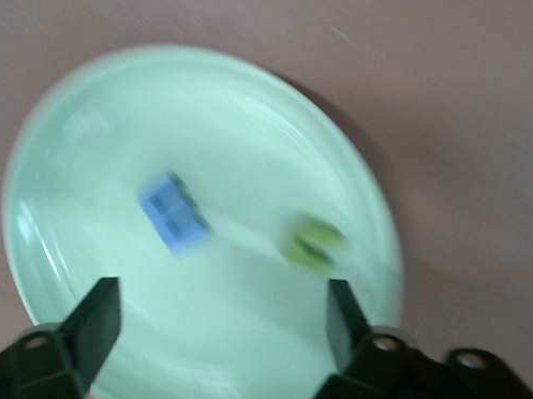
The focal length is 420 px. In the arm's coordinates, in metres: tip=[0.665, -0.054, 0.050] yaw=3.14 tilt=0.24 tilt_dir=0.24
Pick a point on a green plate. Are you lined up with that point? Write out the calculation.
Green plate: at (222, 327)
Going straight down, the gripper lands at: (252, 256)
Error right in the image ≈ -0.018 m
Error up in the image ≈ -0.043 m
Image right, in the arm's axes = (cos(yaw), sin(yaw)) = (cos(3.14), sin(3.14)) = (-1.000, 0.002)
Image up, in the arm's axes = (-sin(yaw), cos(yaw)) = (-0.002, -1.000)
Move = error right · image right + error up · image up = -0.018 · (-1.000, 0.002) + (-0.043) · (-0.002, -1.000) = (0.018, 0.043) m
New position = tip + move = (0.665, -0.054) + (0.018, 0.043) = (0.683, -0.011) m
Length of the move = √(0.018² + 0.043²) = 0.047 m
Lined up (within 0.02 m)? 0.047 ≥ 0.02, so no
